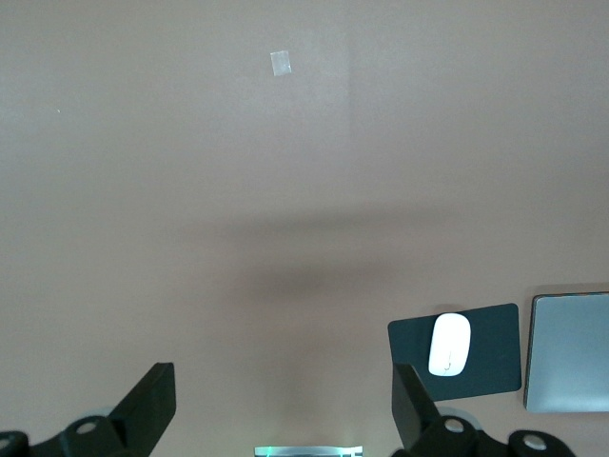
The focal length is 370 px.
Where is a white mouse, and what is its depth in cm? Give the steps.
Position in the image: (449, 351)
Opposite edges: (431, 342), (468, 347)
Apparent size = √((468 - 431)² + (347 - 342)²) = 37 px
True size ≈ 5.8 cm
Distance = focal length · true size / apparent size = 370 · 5.8 / 37 = 58.0 cm
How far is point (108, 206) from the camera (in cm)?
56.2
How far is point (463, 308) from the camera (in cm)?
58.2
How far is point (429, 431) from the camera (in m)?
0.102
